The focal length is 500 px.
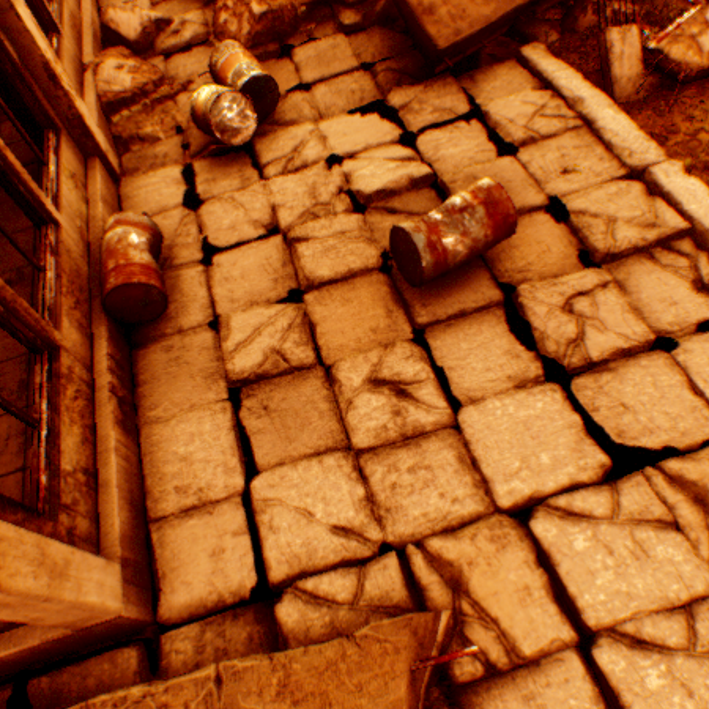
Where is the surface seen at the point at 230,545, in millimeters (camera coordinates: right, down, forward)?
(-904, 1396, 3534)

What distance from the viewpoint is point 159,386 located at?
14.1ft

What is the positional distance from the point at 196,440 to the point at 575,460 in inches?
113

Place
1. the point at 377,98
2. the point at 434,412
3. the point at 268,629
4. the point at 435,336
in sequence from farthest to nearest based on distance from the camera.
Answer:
1. the point at 377,98
2. the point at 435,336
3. the point at 434,412
4. the point at 268,629

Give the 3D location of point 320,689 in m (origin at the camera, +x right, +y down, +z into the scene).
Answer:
(-0.19, 1.83, 2.64)

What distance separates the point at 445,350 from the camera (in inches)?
167

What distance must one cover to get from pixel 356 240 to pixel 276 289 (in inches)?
35.7

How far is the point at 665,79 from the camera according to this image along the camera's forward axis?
5.93m

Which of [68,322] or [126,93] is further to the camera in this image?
[126,93]

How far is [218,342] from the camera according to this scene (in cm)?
452

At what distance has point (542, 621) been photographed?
3062 mm

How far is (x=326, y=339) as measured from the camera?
4385 mm

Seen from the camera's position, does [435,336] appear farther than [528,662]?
Yes

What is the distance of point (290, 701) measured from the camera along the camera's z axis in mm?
2599

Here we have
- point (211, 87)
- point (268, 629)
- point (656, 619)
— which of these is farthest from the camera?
point (211, 87)

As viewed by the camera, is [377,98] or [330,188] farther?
[377,98]

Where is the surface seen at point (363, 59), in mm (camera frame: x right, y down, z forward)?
(91, -3918, 7022)

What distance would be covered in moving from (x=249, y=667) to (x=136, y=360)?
112 inches

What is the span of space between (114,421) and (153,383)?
60 cm

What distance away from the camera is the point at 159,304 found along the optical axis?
4.54 m

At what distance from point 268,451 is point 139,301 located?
1.82 metres

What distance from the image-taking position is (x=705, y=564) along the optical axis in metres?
3.14

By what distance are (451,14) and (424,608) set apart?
19.9 ft
